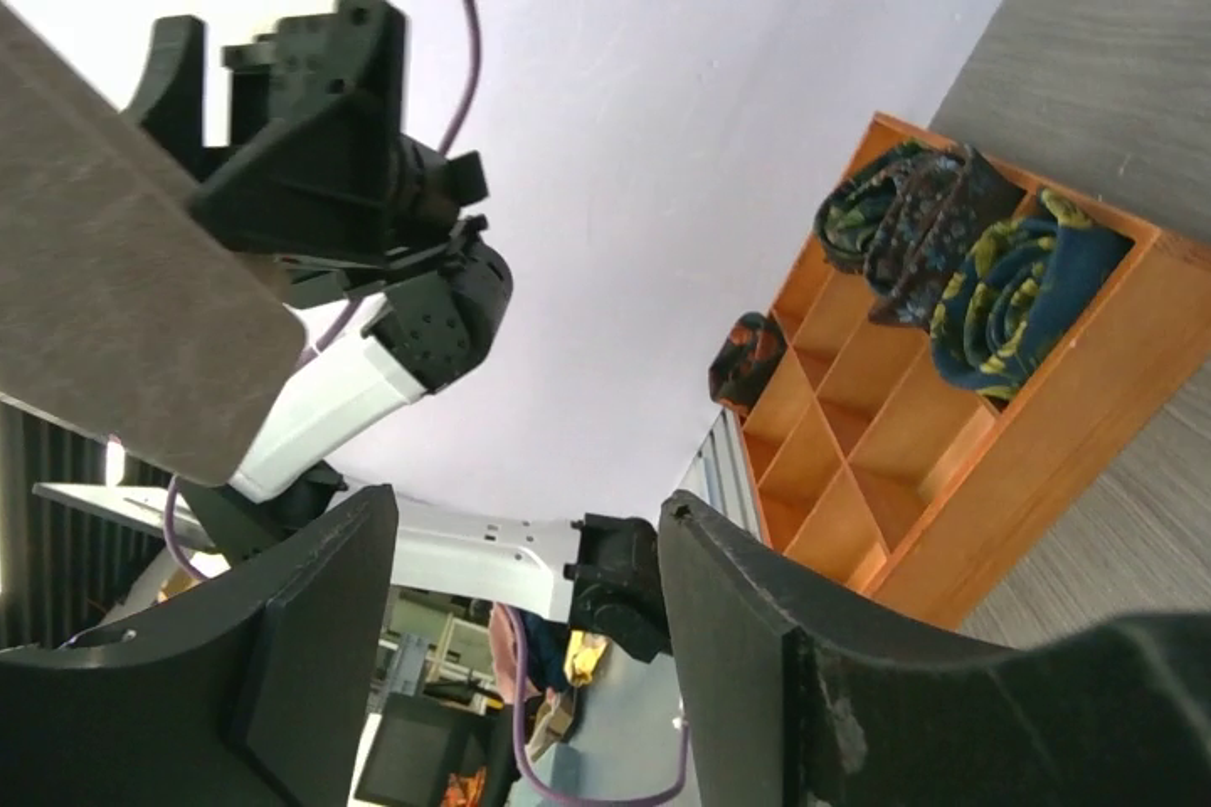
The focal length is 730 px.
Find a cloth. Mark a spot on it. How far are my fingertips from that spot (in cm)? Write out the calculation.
Where the fingertips would meet: at (521, 501), depth ≈ 14.9 cm
Cloth: at (983, 315), depth ≈ 34.9 cm
Forward = object depth − fingertip depth = 34.9 − 14.9 = 20.0 cm
Right of the fingertips ≈ 21.9 cm
Down from the fingertips ≈ -6.5 cm
Straight-line distance = √(forward² + right² + down²) = √(20.0² + 21.9² + (-6.5)²) = 30.4 cm
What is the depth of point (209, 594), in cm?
8.9
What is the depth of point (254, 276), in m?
0.23
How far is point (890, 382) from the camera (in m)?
0.48
